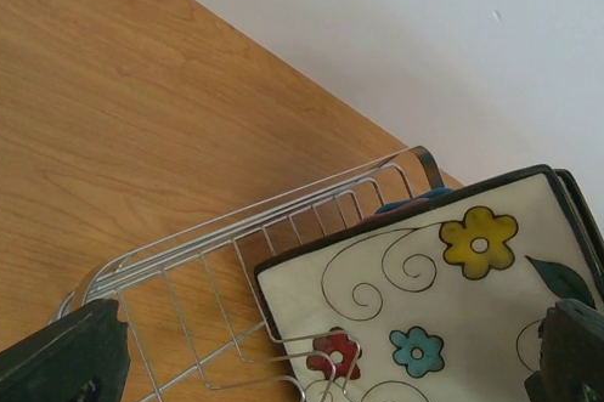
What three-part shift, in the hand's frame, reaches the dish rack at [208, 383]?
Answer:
8.5 cm to the left; 20.3 cm down; 15.5 cm forward
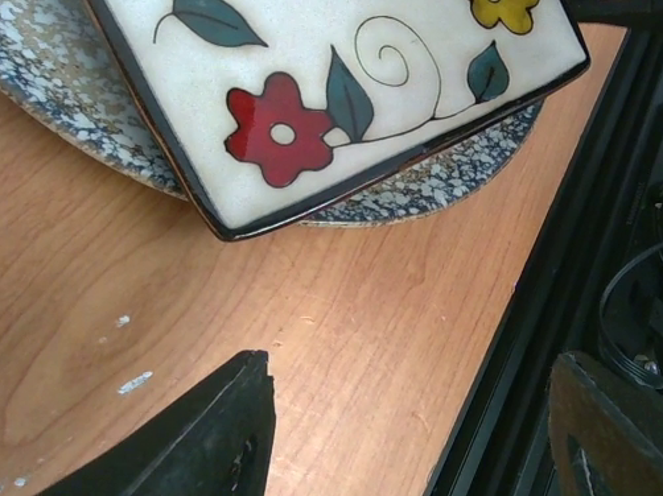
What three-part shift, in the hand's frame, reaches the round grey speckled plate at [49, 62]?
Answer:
11.0 cm to the left; 4.4 cm up; 8.5 cm forward
